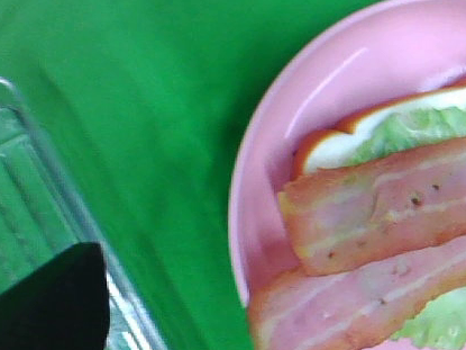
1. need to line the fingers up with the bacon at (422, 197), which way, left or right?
right
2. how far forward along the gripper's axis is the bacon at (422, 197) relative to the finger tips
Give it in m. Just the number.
0.120
